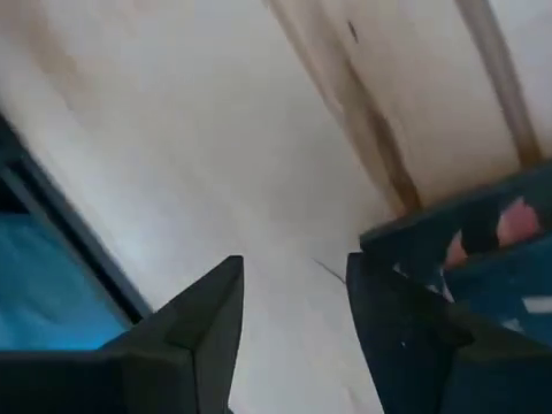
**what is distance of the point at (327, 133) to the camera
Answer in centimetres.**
10.5 cm

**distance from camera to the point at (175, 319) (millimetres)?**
65 mm

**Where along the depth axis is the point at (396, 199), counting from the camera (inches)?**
4.1 in

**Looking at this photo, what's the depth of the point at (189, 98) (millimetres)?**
109 mm

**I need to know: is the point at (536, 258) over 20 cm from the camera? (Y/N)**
N

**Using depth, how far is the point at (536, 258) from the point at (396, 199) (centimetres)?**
3.7 cm

